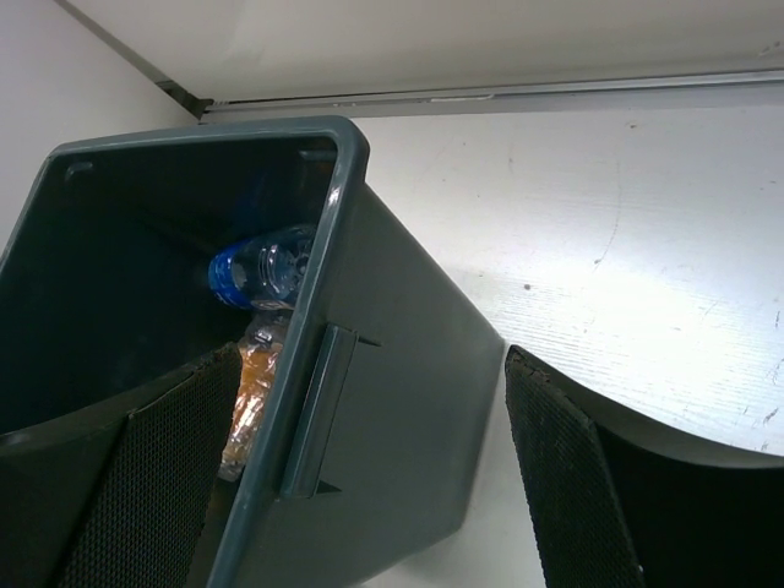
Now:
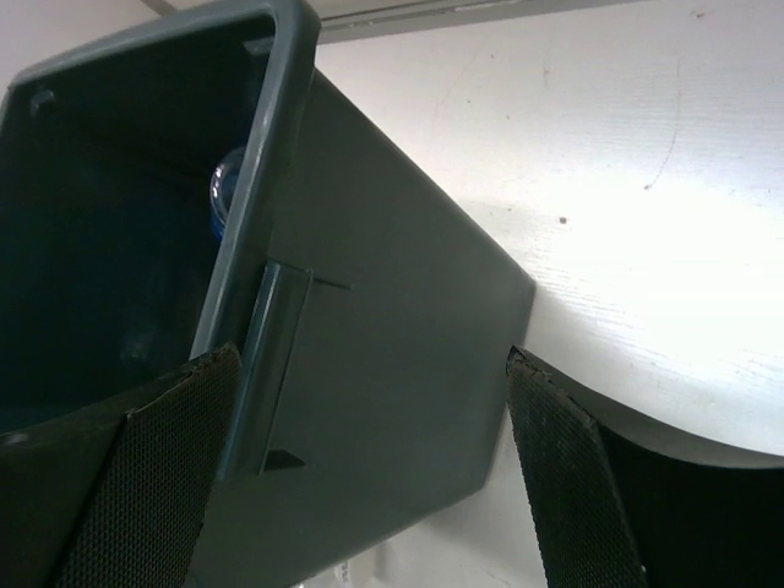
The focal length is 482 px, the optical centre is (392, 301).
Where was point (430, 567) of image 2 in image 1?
out of view
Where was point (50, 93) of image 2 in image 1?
[89, 164]
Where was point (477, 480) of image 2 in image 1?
[455, 522]
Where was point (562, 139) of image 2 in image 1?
[525, 217]
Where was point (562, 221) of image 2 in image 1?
[527, 287]
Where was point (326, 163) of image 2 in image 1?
[366, 247]
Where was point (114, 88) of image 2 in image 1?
[157, 166]
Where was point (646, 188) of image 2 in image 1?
[595, 262]
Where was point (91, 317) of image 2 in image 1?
[95, 366]
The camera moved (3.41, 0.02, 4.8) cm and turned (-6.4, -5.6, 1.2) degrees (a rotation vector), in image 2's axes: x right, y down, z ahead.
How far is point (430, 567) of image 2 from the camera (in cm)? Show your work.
Match in image 1: out of view, so can't triangulate
Depth by eye: about 45.4 cm
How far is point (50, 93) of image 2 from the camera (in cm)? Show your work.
Match in image 1: (89, 164)
Lens distortion: small
Without the rotation = (89, 164) rotated by (6.4, 5.6, -1.2) degrees = (138, 119)
Shift in x = 138 - 50 = 88 px
Pixels from centre = 138 - 392 = -254 px
Depth = (focal length * move right - pixels from centre * move ahead) / shift = (482 * 3.41 - (-254) * 4.8) / 88 = (1643.62 - (-1219.2)) / 88 = 2862.82 / 88 = 32.5 cm
